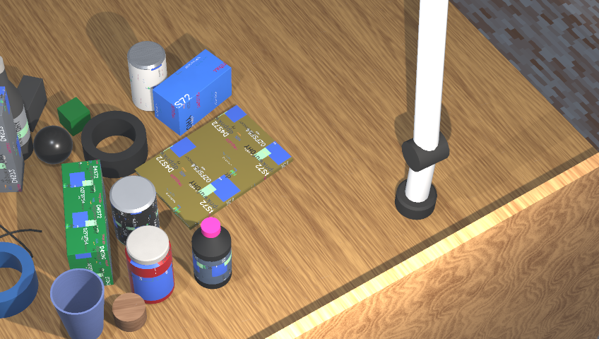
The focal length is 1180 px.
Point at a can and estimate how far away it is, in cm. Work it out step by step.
Location: (133, 205)
Edge pixels: (111, 213), (157, 205)
Apparent span = sqrt((157 - 111)**2 + (213 - 205)**2) = 47 px
Physical span ~ 7.3 cm
Distance = focal length * physical span / apparent span = 1180 * 7.3 / 47 = 183.3 cm
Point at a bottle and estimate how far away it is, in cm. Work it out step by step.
Location: (212, 254)
Edge pixels: (192, 253), (231, 253)
Apparent span = 231 - 192 = 39 px
Physical span ~ 6.1 cm
Distance = focal length * physical span / apparent span = 1180 * 6.1 / 39 = 184.6 cm
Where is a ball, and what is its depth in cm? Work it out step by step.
Location: (53, 145)
Edge pixels: (33, 145), (72, 145)
Apparent span = 72 - 33 = 39 px
Physical span ~ 6.5 cm
Distance = focal length * physical span / apparent span = 1180 * 6.5 / 39 = 196.7 cm
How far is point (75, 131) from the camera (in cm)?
208.1
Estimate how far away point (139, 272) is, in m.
1.81
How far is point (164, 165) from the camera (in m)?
2.04
